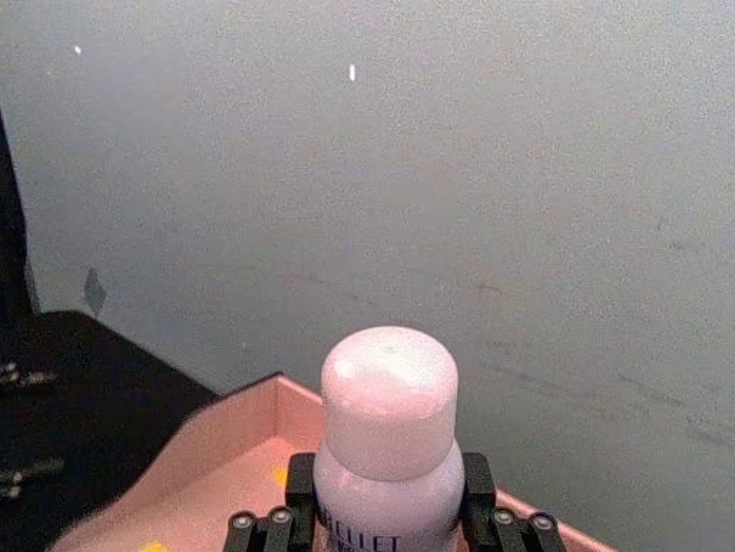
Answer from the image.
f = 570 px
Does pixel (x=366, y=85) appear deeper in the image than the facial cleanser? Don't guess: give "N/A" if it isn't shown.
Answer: yes
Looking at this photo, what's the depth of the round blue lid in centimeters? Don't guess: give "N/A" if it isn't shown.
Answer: N/A
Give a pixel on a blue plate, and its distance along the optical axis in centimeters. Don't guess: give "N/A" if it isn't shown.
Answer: N/A
